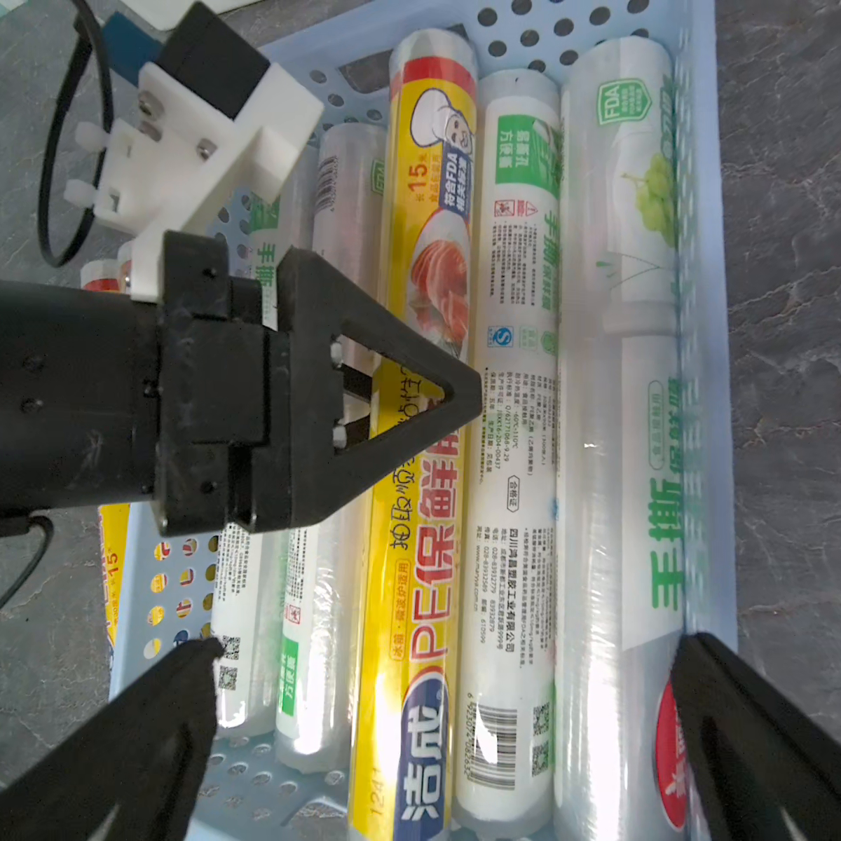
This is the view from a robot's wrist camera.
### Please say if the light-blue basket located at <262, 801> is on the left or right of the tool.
Left

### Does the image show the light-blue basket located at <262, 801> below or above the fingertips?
Below

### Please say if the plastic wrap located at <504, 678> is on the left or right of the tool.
Right

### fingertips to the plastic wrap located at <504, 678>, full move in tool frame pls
Right: 24 millimeters, down: 84 millimeters and forward: 60 millimeters

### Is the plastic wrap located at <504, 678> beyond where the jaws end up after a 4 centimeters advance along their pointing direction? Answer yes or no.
Yes

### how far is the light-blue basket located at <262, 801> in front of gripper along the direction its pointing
50 millimeters

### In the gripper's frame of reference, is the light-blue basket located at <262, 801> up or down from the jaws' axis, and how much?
Down: 148 millimeters

